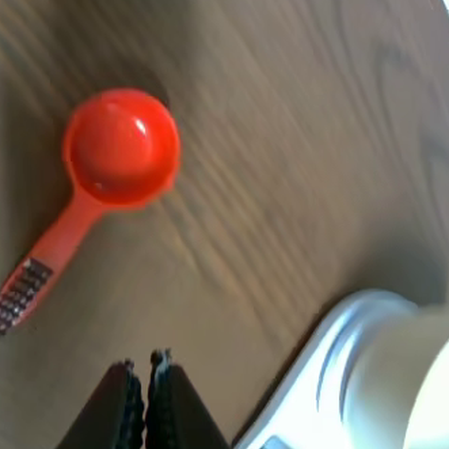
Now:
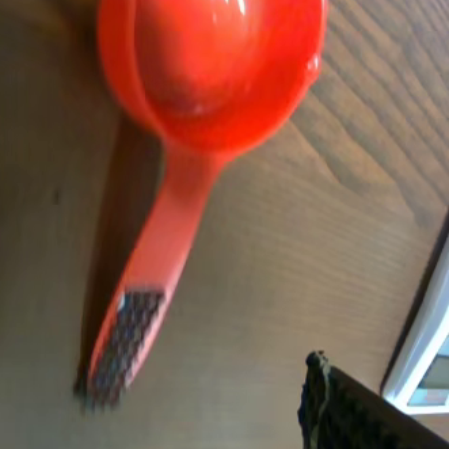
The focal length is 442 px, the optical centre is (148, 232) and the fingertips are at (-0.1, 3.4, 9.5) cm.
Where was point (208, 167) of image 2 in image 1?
[96, 208]
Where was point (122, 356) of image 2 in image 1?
[17, 302]
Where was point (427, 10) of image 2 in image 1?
[287, 197]
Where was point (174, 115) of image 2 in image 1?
[85, 180]
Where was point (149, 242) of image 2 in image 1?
[51, 235]
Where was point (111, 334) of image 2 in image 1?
[15, 282]
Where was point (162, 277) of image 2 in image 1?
[54, 259]
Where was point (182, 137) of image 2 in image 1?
[86, 190]
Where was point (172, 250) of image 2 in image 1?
[63, 244]
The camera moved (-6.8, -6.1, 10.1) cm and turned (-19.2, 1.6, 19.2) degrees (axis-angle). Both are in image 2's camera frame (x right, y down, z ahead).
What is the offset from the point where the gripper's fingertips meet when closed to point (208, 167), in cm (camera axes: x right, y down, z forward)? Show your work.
Same point in image 1: (96, 208)
Lens distortion: small
Corrected for the turn = (96, 208) rotated by (19.2, -1.6, -19.2) degrees = (48, 76)
Disparity in x = 48 - 208 = -160 px
Pixels from centre = 48 - 148 = -100 px
Depth = (focal length * move right - pixels from centre * move ahead) / disparity = (442 * (-6.8) - (-100) * 10.1) / (-160) = (-3005.6 - (-1010)) / (-160) = -1995.6 / (-160) = 12.5 cm
Right of the camera = (x - centre x) * depth / focal length = (208 - 148) * 12.5 / 442 = 1.7 cm
Down from the camera = (y - centre y) * depth / focal length = (167 - 232) * 12.5 / 442 = -1.8 cm
Offset = (right, down, depth) - fingertips = (1.7, -1.8, 12.5) - (-0.1, 3.4, 9.5) = (1.8, -5.2, 3.0) cm
Would closing now pinch that exact spot? no
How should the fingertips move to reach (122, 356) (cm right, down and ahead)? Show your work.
Same point in image 1: (17, 302)
Lens distortion: small
Corrected for the turn = (17, 302) rotated by (19.2, -1.6, -19.2) degrees = (11, 197)
Disparity in y = 197 - 356 = -159 px
Pixels from centre = 197 - 232 = -35 px
Depth = (focal length * move down - pixels from centre * move ahead) / disparity = (442 * (-6.1) - (-35) * 10.1) / (-159) = (-2696.2 - (-353.5)) / (-159) = -2342.7 / (-159) = 14.7 cm
Right of the camera = (x - centre x) * depth / focal length = (122 - 148) * 14.7 / 442 = -0.9 cm
Down from the camera = (y - centre y) * depth / focal length = (356 - 232) * 14.7 / 442 = 4.1 cm
Offset = (right, down, depth) - fingertips = (-0.9, 4.1, 14.7) - (-0.1, 3.4, 9.5) = (-0.8, 0.7, 5.2) cm
Would closing now pinch that exact spot? no
